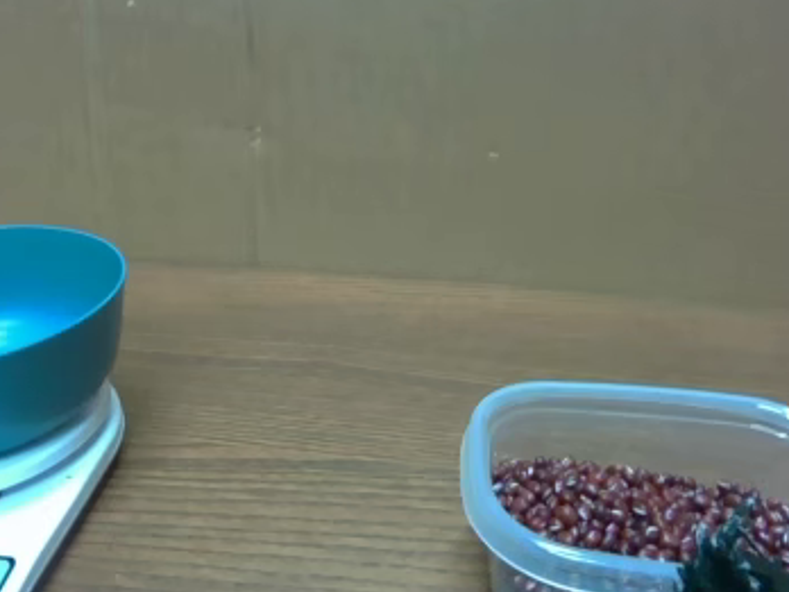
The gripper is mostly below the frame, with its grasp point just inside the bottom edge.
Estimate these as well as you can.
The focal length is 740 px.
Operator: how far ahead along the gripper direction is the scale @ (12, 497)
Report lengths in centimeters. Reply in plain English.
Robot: Looking down the gripper's axis, the fingertips are behind the scale @ (12, 497) by 19.9 centimeters.
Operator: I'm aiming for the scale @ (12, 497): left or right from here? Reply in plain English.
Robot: Relative to my fingers, the scale @ (12, 497) is on my left.
